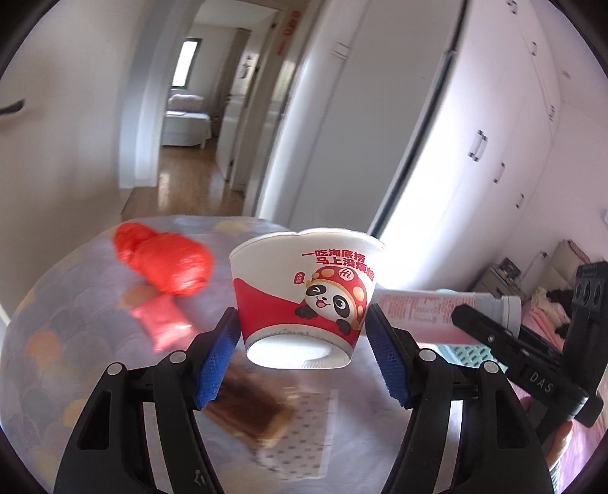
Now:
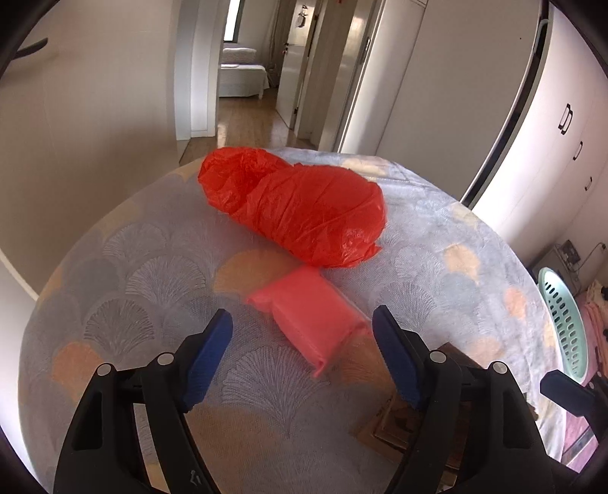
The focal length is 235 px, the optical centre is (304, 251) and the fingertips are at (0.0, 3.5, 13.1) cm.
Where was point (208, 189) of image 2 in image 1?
[117, 247]
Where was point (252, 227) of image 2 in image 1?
[137, 271]
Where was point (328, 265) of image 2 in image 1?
[175, 293]
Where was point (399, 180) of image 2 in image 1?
[259, 234]
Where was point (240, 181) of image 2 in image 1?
[132, 244]
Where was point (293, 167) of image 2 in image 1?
[158, 236]
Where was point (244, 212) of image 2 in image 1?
[134, 262]
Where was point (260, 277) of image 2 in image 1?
[142, 300]
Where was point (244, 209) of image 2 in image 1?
[134, 261]
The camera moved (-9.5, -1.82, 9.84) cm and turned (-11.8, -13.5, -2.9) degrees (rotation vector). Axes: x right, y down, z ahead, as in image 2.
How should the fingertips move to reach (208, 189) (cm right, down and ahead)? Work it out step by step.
Match in image 1: (117, 247)
Lens distortion: too large to triangulate
Depth ≈ 14.3 cm
Right of the camera ≈ -6.4 cm
Down from the camera ≈ -4.1 cm
From the fingertips = (right, down, depth) − fingertips = (-6.4, -4.1, 14.3) − (0.0, 3.5, 13.1) = (-6.4, -7.6, 1.2) cm
Is that point where the fingertips would close? no
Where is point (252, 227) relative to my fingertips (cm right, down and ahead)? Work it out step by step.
Match in image 1: (137, 271)
Lens distortion: too large to triangulate
Depth ≈ 14.1 cm
Right of the camera = (x − centre x) × depth / focal length = (252 − 304) × 14.1 / 235 = -3.1 cm
Down from the camera = (y − centre y) × depth / focal length = (227 − 251) × 14.1 / 235 = -1.4 cm
From the fingertips = (right, down, depth) − fingertips = (-3.1, -1.4, 14.1) − (0.0, 3.5, 13.1) = (-3.1, -4.9, 1.0) cm
Is that point where the fingertips would close? no
